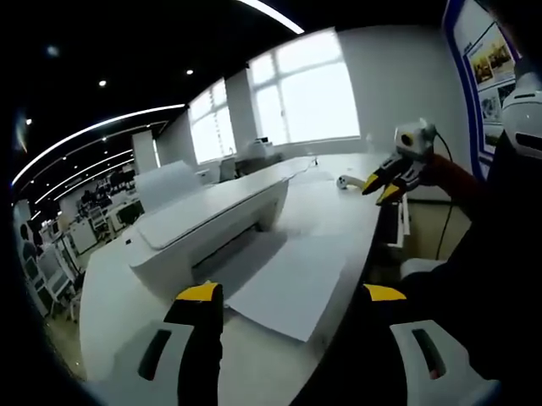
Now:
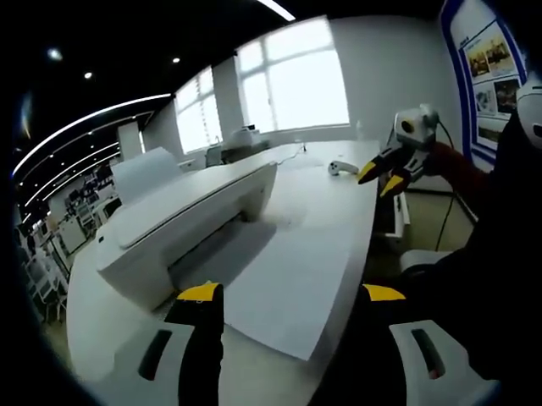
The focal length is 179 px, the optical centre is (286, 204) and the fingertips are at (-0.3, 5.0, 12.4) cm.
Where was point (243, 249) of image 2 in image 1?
[257, 256]
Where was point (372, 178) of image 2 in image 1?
[374, 189]
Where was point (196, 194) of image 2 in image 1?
[218, 207]
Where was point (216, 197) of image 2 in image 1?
[236, 210]
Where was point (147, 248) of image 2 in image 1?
[177, 250]
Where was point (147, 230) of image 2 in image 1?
[178, 235]
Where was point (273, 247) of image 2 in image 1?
[283, 254]
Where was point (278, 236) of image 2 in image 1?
[288, 244]
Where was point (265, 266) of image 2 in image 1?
[276, 269]
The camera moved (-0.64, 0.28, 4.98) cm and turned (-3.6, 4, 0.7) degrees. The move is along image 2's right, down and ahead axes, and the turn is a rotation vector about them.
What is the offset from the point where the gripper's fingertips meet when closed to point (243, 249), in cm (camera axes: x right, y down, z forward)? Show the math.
In image 1: (257, 256)
Lens distortion: small
Without the rotation = (257, 256) rotated by (3.6, -4, -0.7) degrees = (245, 245)
Disparity in y = 245 - 249 = -4 px, too small to triangulate
Estimated depth ~ 32.8 cm
Right of the camera ~ -8.3 cm
Down from the camera ~ 8.6 cm
Offset = (right, down, depth) - fingertips = (-8.3, 8.6, 32.8) - (-0.3, 5.0, 12.4) = (-8.0, 3.6, 20.4) cm
Is that point where the fingertips would close? no
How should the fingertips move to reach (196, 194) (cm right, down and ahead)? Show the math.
In image 1: (218, 207)
Lens distortion: small
Without the rotation = (218, 207) rotated by (3.6, -4, -0.7) degrees = (203, 197)
Disparity in x = 203 - 196 = 7 px, too small to triangulate
Estimated depth ~ 26.6 cm
Right of the camera ~ -14.8 cm
Down from the camera ~ -1.6 cm
Offset = (right, down, depth) - fingertips = (-14.8, -1.6, 26.6) - (-0.3, 5.0, 12.4) = (-14.5, -6.6, 14.2) cm
Is that point where the fingertips would close? no
